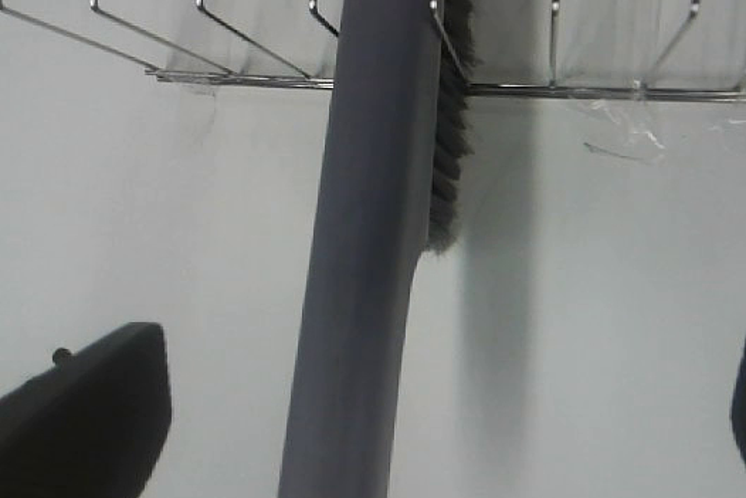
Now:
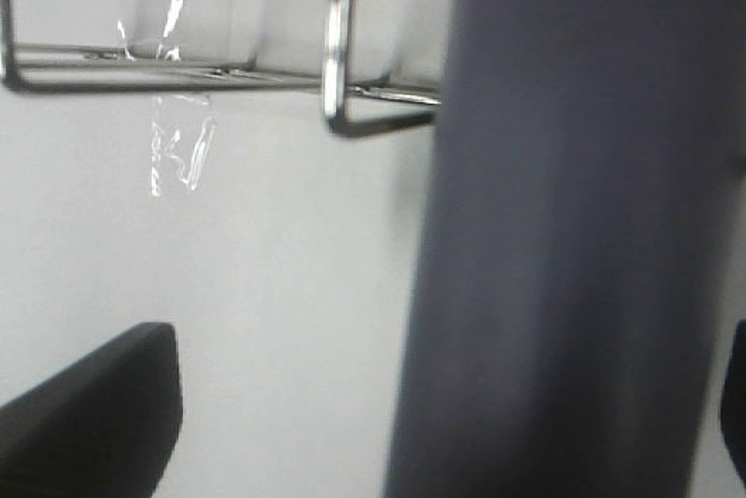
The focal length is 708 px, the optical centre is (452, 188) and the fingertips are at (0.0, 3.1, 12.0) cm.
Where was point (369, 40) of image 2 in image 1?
[310, 58]
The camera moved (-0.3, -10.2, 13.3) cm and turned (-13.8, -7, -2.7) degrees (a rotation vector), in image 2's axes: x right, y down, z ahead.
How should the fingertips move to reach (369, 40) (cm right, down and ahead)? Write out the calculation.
Same point in image 1: (310, 58)
Lens distortion: small
Without the rotation = (310, 58) rotated by (13.8, 7, 2.7) degrees = (402, -131)
Shift in y = -131 - 40 = -171 px
Pixels from centre = -131 - 188 = -319 px
Depth = (focal length * move down - pixels from centre * move ahead) / shift = (708 * (-10.2) - (-319) * 13.3) / (-171) = (-7221.6 - (-4242.7)) / (-171) = -2978.9 / (-171) = 17.4 cm
Right of the camera = (x - centre x) * depth / focal length = (369 - 452) * 17.4 / 708 = -2.0 cm
Down from the camera = (y - centre y) * depth / focal length = (40 - 188) * 17.4 / 708 = -3.6 cm
Offset = (right, down, depth) - fingertips = (-2.0, -3.6, 17.4) - (0.0, 3.1, 12.0) = (-2.0, -6.7, 5.4) cm
Would closing now pinch that exact spot? no
